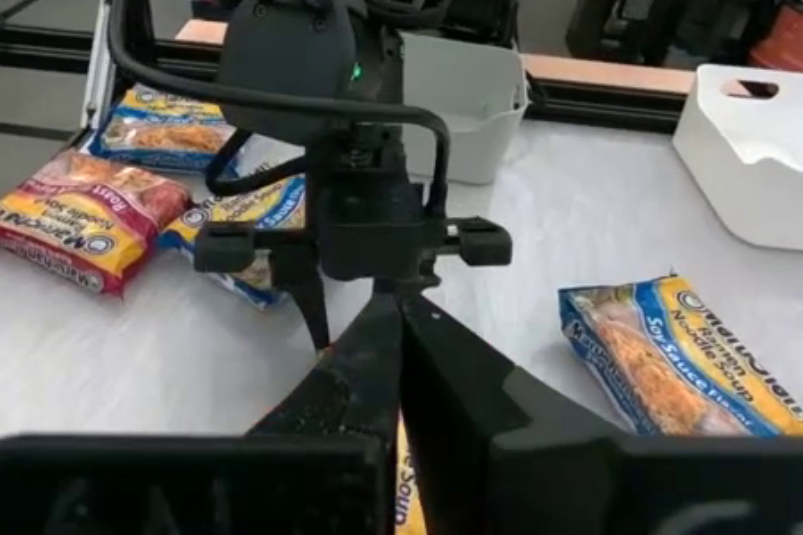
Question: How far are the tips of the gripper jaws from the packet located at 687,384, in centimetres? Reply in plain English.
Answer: Straight-line range from the fingertips to the packet located at 687,384: 30.4 centimetres.

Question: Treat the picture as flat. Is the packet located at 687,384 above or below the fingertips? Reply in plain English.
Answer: The packet located at 687,384 appears below the fingertips in the picture.

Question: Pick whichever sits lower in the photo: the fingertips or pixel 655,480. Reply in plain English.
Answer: Pixel 655,480 is lower in the photo.

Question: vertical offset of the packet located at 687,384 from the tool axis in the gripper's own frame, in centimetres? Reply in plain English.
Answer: The up/down move of the end effector in its own frame that lines it up with the packet located at 687,384 is 15.1 centimetres down.

